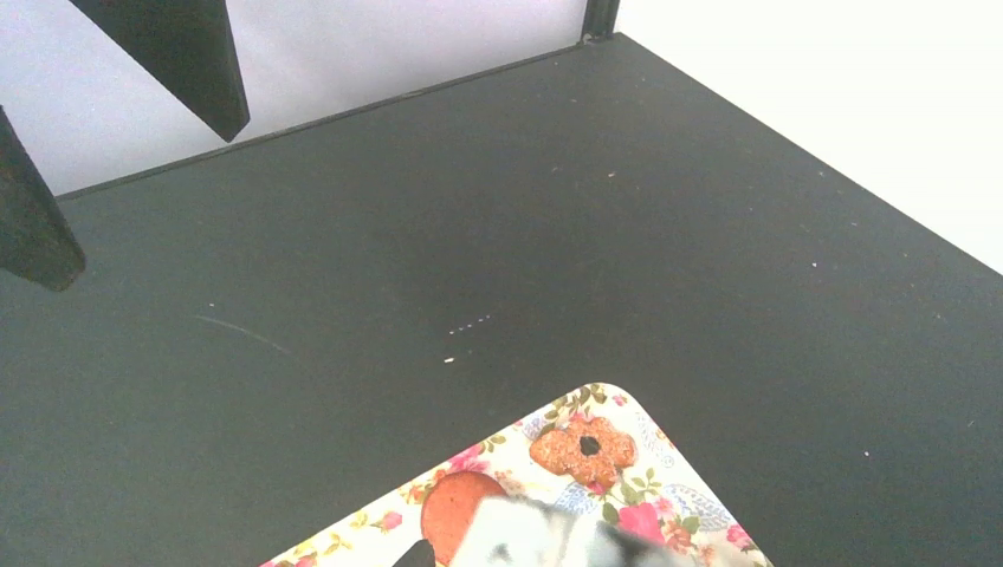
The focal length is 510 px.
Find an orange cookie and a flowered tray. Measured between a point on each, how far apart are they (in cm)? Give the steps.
Orange cookie: at (587, 449), depth ≈ 27.6 cm
Flowered tray: at (659, 502), depth ≈ 27.0 cm
Difference across the image ≈ 4.6 cm
Depth difference = 27.6 − 27.0 = 0.6 cm
Distance = √(difference across the image² + depth difference²) = √(4.6² + 0.6²) = 4.6 cm
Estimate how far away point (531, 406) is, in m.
0.303
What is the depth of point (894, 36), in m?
0.413
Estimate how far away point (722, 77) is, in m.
0.556
